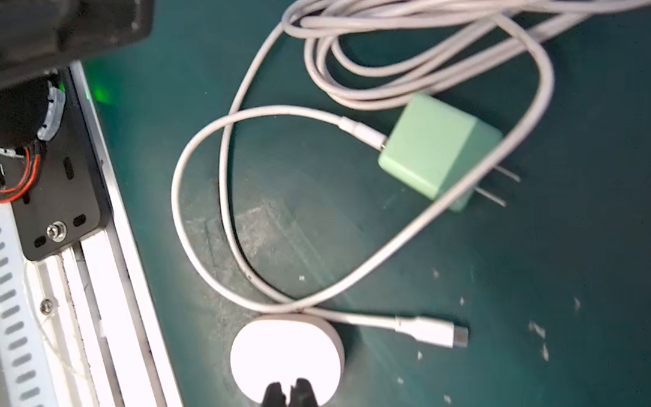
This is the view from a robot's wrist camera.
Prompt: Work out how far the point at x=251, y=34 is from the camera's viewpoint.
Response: about 24.8 cm

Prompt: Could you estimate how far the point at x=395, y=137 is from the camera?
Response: about 20.9 cm

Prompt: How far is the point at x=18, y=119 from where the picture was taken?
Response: about 23.5 cm

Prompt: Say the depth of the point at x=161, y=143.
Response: about 25.7 cm

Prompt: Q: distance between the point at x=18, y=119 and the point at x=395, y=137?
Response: about 23.3 cm

